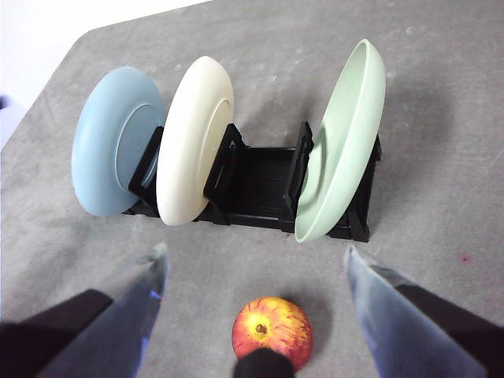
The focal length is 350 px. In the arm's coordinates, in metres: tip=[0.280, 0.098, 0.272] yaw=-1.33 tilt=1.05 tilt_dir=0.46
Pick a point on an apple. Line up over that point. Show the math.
Apple: pixel (272, 329)
Spot straight below the gripper: (354, 373)
Offset right in the picture ≈ -0.059 m
Offset up in the picture ≈ 0.028 m
Picture right, in the arm's axes = (cos(yaw), sin(yaw)) = (cos(-1.33), sin(-1.33)) = (0.238, -0.971)
Picture up, in the arm's axes = (-sin(yaw), cos(yaw)) = (0.971, 0.238)
Move = offset right * picture right + offset up * picture up = -0.059 * (0.238, -0.971) + 0.028 * (0.971, 0.238) = (0.013, 0.064) m
New position = tip + move = (0.280, 0.098) + (0.013, 0.064) = (0.293, 0.162) m
Length of the move = sqrt(0.013^2 + 0.064^2) = 0.065 m
Lined up already (within 0.02 m)? 0.065 >= 0.02, so no
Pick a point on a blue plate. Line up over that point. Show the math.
Blue plate: pixel (114, 150)
Spot straight below the gripper: (354, 373)
Offset right in the picture ≈ -0.222 m
Offset up in the picture ≈ 0.222 m
Picture right, in the arm's axes = (cos(yaw), sin(yaw)) = (cos(-1.33), sin(-1.33)) = (0.238, -0.971)
Picture up, in the arm's axes = (-sin(yaw), cos(yaw)) = (0.971, 0.238)
Move = offset right * picture right + offset up * picture up = -0.222 * (0.238, -0.971) + 0.222 * (0.971, 0.238) = (0.163, 0.268) m
New position = tip + move = (0.280, 0.098) + (0.163, 0.268) = (0.443, 0.366) m
Length of the move = sqrt(0.163^2 + 0.268^2) = 0.314 m
Lined up already (within 0.02 m)? 0.314 >= 0.02, so no
